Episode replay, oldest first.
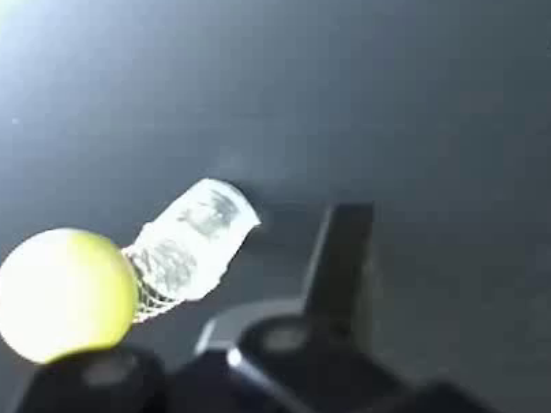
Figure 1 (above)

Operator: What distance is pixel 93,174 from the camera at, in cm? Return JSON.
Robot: {"result_cm": 73.3}
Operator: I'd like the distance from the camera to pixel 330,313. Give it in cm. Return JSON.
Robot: {"result_cm": 12.6}
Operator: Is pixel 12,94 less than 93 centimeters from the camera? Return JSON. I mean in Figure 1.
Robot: {"result": true}
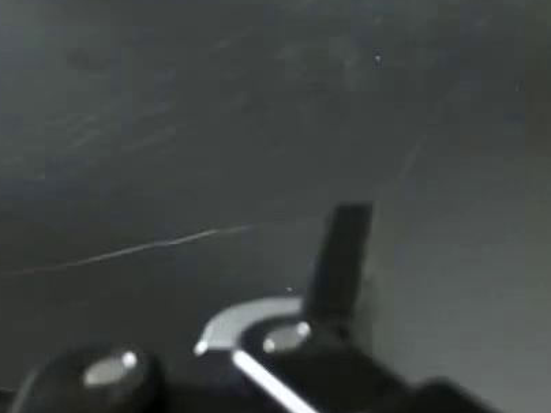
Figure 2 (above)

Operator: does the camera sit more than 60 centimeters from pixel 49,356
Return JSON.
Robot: {"result": true}
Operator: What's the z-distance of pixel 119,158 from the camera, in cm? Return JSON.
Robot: {"result_cm": 63.3}
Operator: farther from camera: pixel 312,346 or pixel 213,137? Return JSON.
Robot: {"result": "pixel 213,137"}
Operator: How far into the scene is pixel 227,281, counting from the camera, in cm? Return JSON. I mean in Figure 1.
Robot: {"result_cm": 73.7}
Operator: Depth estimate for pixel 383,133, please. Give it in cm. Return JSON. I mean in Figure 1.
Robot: {"result_cm": 63.6}
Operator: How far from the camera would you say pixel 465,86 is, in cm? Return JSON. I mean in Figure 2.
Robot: {"result_cm": 55.9}
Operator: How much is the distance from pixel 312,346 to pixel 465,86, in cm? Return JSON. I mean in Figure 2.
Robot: {"result_cm": 46.3}
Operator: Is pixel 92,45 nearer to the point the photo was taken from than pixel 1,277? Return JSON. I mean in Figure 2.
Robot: {"result": true}
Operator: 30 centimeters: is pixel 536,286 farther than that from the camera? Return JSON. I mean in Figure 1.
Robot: {"result": true}
